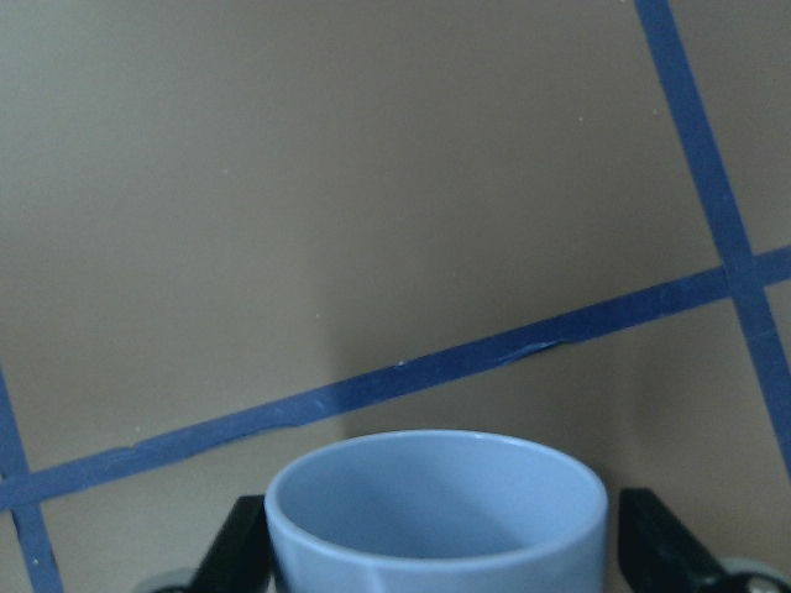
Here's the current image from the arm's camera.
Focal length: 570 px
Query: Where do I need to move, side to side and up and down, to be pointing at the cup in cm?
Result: left: 0.9 and down: 0.3
